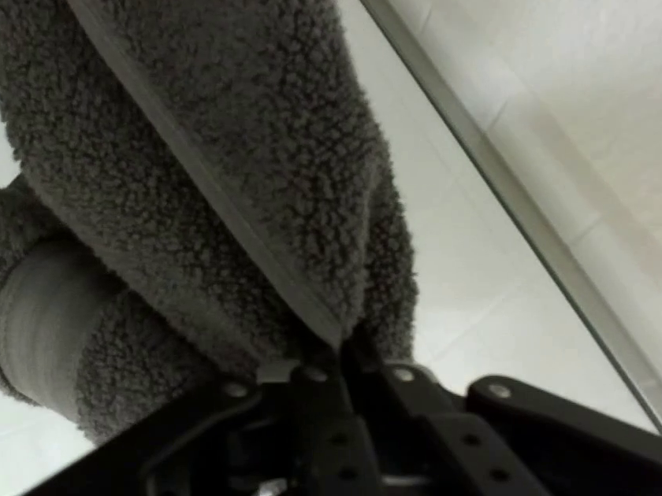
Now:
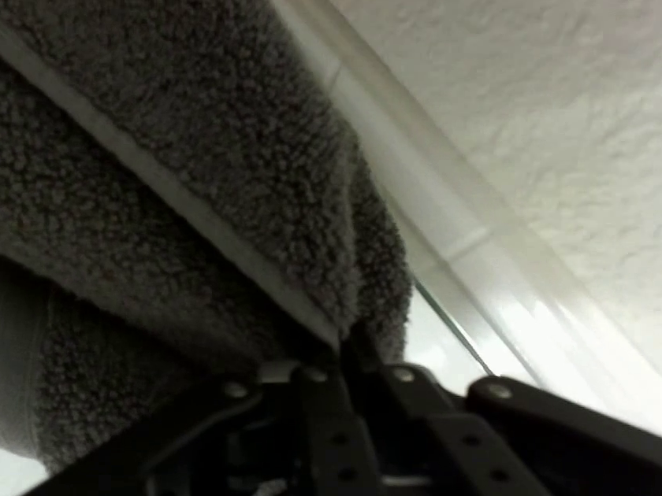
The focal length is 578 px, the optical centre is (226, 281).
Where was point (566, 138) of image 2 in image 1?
[659, 139]
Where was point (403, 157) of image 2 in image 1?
[543, 163]
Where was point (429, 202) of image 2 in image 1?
[558, 197]
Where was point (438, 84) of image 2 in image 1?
[573, 107]
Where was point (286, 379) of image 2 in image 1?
on the gripper
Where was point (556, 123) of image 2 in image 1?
[653, 129]
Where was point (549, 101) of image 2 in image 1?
[649, 113]
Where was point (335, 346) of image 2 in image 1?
on the gripper
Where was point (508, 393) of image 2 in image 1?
on the gripper
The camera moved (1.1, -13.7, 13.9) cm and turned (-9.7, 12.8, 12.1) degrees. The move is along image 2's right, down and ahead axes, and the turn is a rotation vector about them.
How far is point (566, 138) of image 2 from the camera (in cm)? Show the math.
Same point in image 1: (659, 139)
Lens distortion: small
Corrected for the turn = (659, 139) rotated by (9.7, -12.8, -12.1) degrees = (460, -16)
Parallax in y = -16 - 138 = -154 px
Pixels from centre = -16 - 281 = -297 px
Depth = (focal length * move down - pixels from centre * move ahead) / parallax = (578 * (-13.7) - (-297) * 13.9) / (-154) = (-7918.6 - (-4128.3)) / (-154) = -3790.3 / (-154) = 24.6 cm
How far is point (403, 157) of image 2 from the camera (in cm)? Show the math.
Same point in image 1: (543, 163)
Lens distortion: small
Corrected for the turn = (543, 163) rotated by (9.7, -12.8, -12.1) degrees = (365, 22)
Parallax in y = 22 - 157 = -135 px
Pixels from centre = 22 - 281 = -259 px
Depth = (focal length * move down - pixels from centre * move ahead) / parallax = (578 * (-13.7) - (-259) * 13.9) / (-135) = (-7918.6 - (-3600.1)) / (-135) = -4318.5 / (-135) = 32.0 cm
